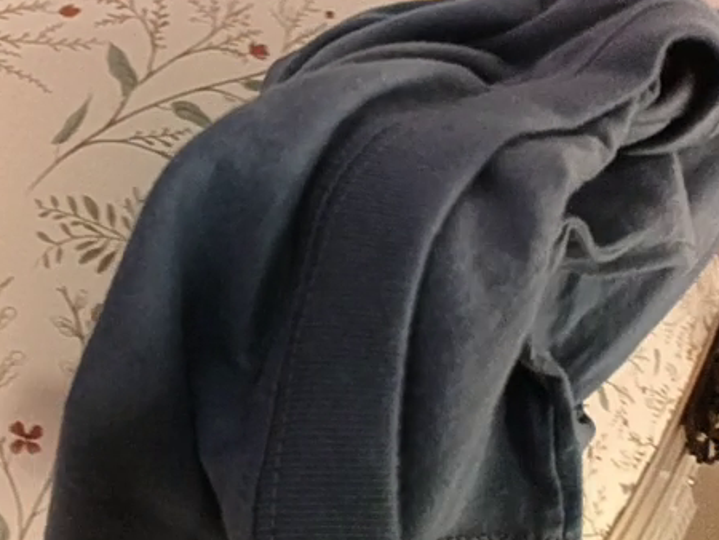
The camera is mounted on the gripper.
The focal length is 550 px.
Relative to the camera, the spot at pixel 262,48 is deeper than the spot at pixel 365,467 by 19.2 cm.
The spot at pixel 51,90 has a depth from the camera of 19.7 cm.
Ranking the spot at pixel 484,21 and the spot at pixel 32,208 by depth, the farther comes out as the spot at pixel 32,208.
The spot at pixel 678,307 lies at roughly 49.4 cm from the camera.
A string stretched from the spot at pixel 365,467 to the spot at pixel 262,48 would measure 24.3 cm.
